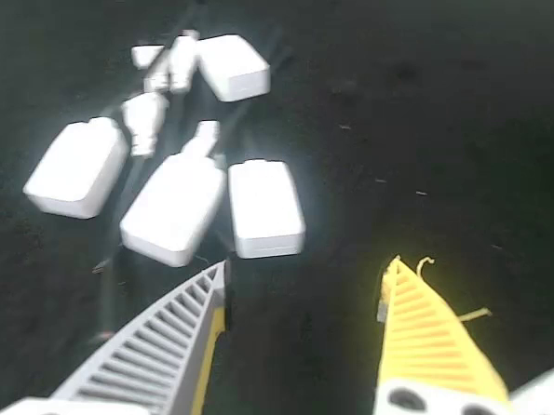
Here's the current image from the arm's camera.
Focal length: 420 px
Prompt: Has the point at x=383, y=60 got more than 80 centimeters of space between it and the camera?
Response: No

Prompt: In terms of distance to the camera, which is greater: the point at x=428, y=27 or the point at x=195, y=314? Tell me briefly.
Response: The point at x=428, y=27, it's more distant.

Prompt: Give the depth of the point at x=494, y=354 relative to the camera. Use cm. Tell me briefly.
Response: The camera is 18.9 centimeters from the point at x=494, y=354.

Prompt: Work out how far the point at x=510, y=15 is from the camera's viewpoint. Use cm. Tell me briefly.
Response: 35.2 centimeters.

